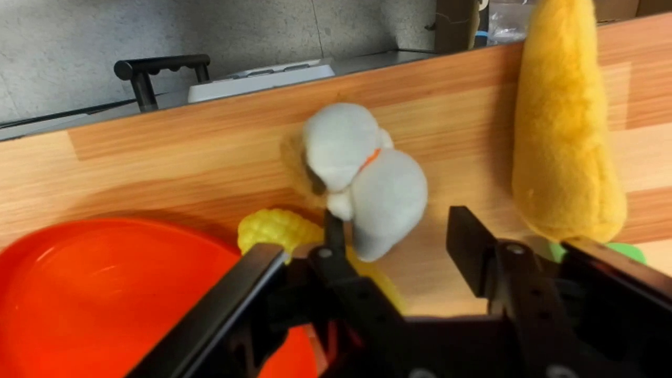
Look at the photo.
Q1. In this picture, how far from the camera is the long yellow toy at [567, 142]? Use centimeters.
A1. Close to 13.8 centimeters.

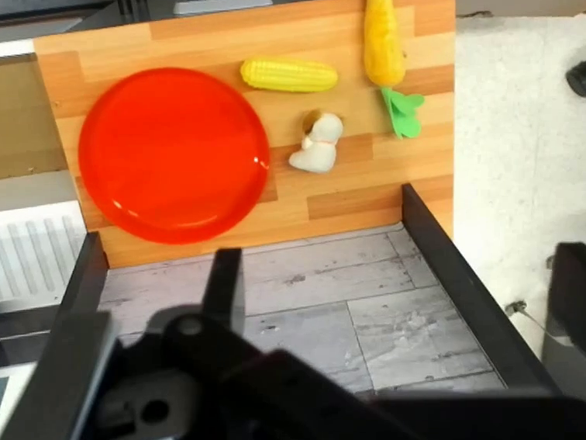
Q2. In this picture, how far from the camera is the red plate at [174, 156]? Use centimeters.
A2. Close to 57.2 centimeters.

